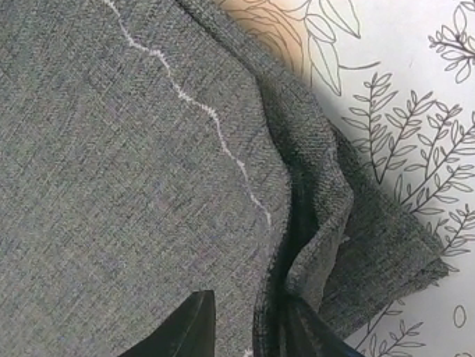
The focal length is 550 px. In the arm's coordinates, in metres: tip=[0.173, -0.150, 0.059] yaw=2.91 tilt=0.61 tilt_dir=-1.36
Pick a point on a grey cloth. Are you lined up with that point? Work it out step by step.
Grey cloth: at (61, 148)
Going straight down, the gripper lands at: (259, 291)
Gap right in the picture ≈ -0.083 m
Gap up in the picture ≈ 0.033 m
Picture right, in the arm's axes = (cos(yaw), sin(yaw)) = (cos(2.91), sin(2.91)) = (-0.973, 0.230)
Picture up, in the arm's axes = (-sin(yaw), cos(yaw)) = (-0.230, -0.973)
Move = gap right × picture right + gap up × picture up = -0.083 × (-0.973, 0.230) + 0.033 × (-0.230, -0.973) = (0.073, -0.051) m
New position = tip + move = (0.173, -0.150) + (0.073, -0.051) = (0.246, -0.201) m
Length of the move = √(0.073² + (-0.051)²) = 0.089 m
Lined up (within 0.02 m)? 0.089 ≥ 0.02, so no
